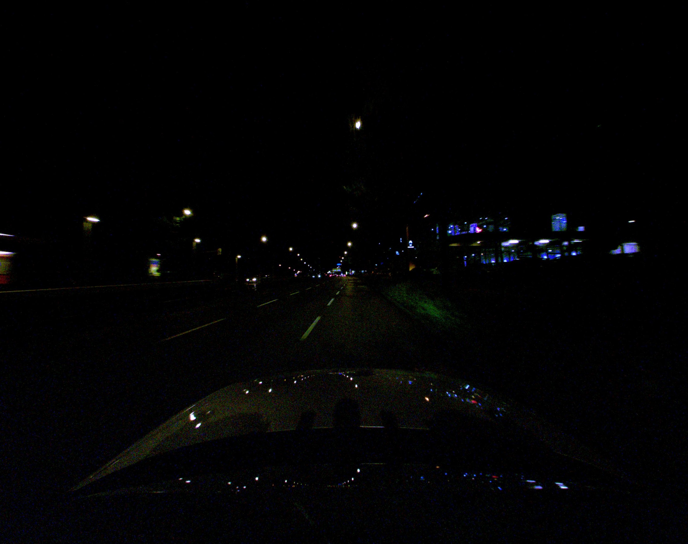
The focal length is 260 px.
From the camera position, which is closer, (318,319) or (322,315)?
(318,319)

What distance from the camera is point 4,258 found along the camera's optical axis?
12.1m

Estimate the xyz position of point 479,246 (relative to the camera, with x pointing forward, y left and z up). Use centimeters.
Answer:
(4650, -2358, 422)

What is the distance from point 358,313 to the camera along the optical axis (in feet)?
30.7

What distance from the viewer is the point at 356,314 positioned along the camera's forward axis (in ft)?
29.4

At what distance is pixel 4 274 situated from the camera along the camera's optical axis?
39.7 feet

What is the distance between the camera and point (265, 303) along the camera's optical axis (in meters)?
12.6

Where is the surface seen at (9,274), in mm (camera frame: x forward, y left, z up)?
(12266, 16158, -200)

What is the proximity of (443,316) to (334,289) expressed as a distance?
623 inches

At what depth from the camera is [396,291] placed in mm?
13282

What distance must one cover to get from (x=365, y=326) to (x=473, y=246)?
157 ft

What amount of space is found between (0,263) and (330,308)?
15.5m

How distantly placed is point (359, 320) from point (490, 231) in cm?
3541

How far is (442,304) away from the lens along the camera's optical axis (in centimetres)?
777

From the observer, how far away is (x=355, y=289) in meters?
21.8

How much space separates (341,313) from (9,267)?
16.2 m

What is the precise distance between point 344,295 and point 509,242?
3948cm

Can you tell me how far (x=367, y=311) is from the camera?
9.83m

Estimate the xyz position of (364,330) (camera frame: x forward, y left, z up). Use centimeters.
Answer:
(658, -40, -152)

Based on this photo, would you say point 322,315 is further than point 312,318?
Yes
